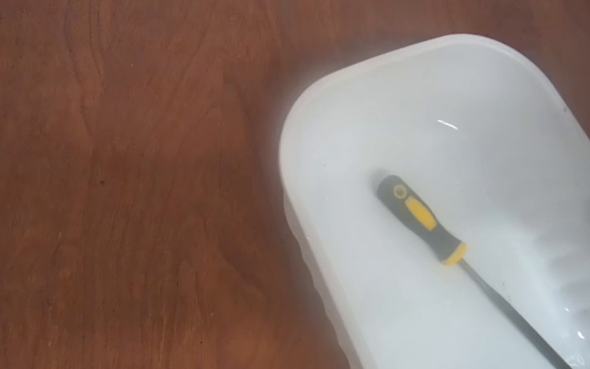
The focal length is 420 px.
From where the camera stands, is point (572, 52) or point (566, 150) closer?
point (566, 150)

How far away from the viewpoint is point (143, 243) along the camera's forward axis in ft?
0.78

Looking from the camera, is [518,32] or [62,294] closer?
[62,294]

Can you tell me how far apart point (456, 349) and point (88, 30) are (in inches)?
11.65

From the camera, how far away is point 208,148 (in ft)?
0.86

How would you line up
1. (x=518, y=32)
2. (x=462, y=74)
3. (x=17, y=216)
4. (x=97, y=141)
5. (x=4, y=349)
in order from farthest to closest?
(x=518, y=32)
(x=462, y=74)
(x=97, y=141)
(x=17, y=216)
(x=4, y=349)

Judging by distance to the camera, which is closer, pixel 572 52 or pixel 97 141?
pixel 97 141

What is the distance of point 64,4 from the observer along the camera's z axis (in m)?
0.28

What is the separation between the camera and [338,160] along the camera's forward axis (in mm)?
269

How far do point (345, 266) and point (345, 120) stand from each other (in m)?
0.09

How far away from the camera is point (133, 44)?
277 mm

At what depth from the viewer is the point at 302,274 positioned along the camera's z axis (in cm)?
24.3

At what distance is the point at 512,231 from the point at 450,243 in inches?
1.79

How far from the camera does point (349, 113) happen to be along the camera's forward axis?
0.869ft

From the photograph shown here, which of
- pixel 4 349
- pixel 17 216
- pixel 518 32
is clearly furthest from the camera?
pixel 518 32

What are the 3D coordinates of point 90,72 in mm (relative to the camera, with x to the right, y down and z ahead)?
(-129, -67, 266)

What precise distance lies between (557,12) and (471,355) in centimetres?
28.7

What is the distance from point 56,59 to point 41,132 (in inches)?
1.89

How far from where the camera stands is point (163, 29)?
0.28m

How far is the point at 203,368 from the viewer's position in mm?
220

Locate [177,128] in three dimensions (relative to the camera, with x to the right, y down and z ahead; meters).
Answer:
(-0.073, -0.033, 0.262)

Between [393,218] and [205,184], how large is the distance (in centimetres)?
11.7

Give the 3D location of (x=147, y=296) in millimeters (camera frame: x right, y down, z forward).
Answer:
(-80, 56, 228)
